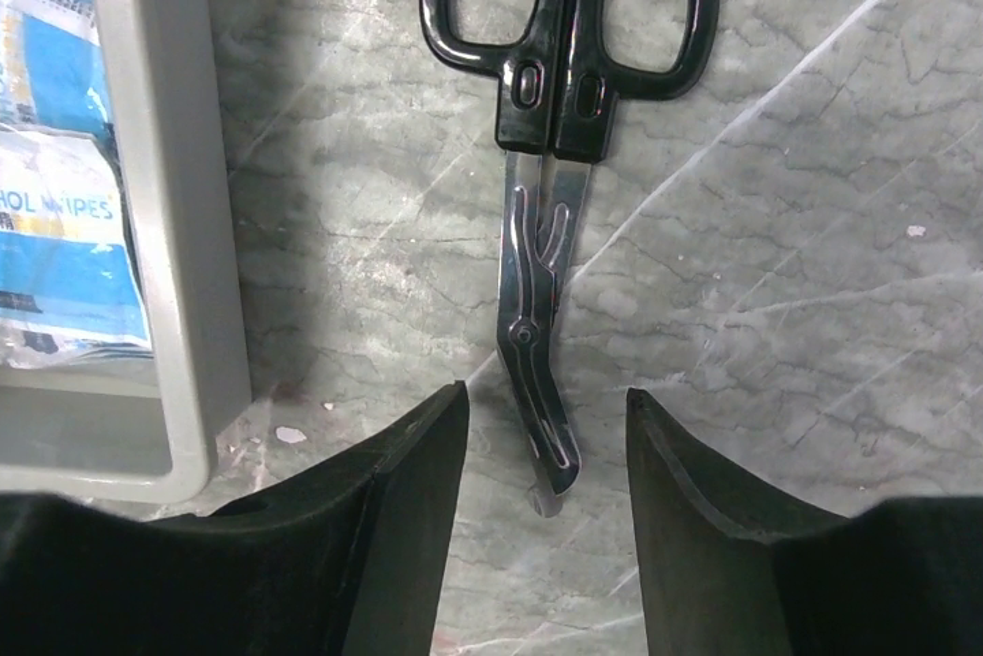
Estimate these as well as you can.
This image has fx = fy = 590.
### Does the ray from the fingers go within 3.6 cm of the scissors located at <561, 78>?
No.

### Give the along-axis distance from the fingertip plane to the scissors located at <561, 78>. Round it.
0.04 m.

